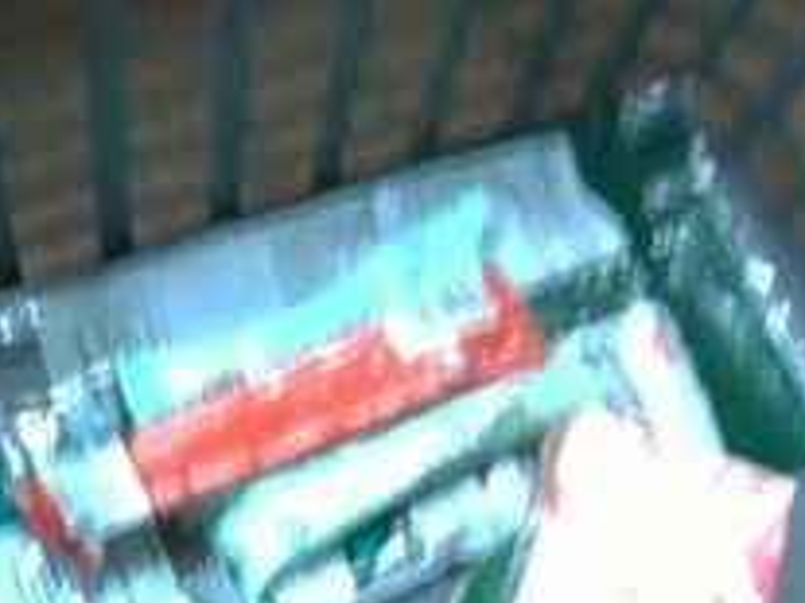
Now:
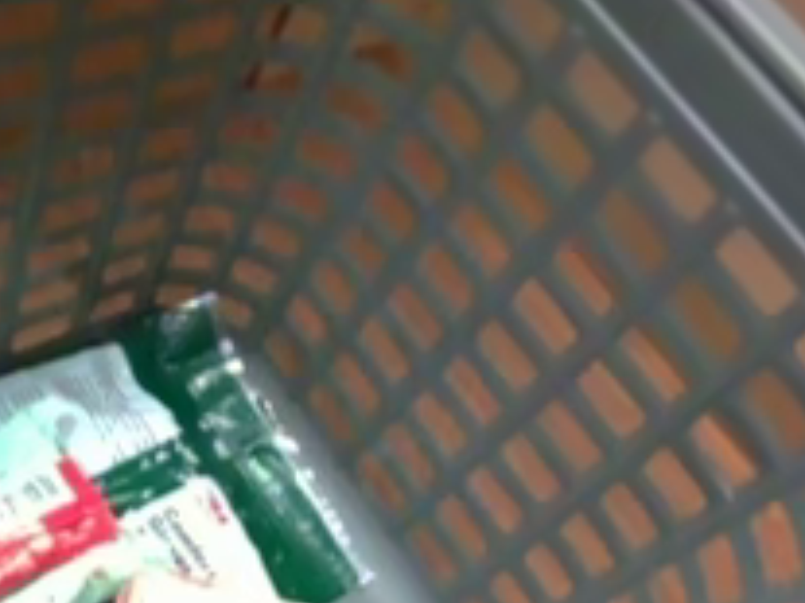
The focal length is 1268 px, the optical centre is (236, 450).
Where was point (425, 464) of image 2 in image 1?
out of view
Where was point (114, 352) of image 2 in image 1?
[560, 142]
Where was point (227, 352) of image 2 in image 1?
[699, 152]
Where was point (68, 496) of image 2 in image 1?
[489, 310]
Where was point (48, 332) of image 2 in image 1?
[484, 118]
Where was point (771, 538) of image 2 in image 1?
out of view
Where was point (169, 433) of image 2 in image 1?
[615, 245]
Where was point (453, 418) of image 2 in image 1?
out of view
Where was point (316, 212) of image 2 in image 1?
out of view
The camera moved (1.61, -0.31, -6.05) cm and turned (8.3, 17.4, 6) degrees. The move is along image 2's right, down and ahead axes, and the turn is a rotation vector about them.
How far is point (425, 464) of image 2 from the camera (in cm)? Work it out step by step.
In image 1: out of view, so can't triangulate
Depth by eye ~ 48.3 cm
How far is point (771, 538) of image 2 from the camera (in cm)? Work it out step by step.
In image 1: out of view, so can't triangulate
Depth by eye ~ 37.4 cm
